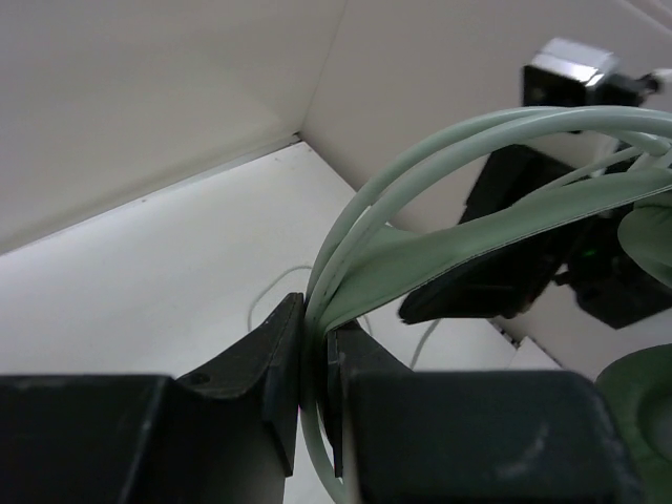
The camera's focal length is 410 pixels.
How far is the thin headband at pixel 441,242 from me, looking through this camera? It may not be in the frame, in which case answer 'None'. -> about 11.8 centimetres
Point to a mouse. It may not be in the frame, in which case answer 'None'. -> None
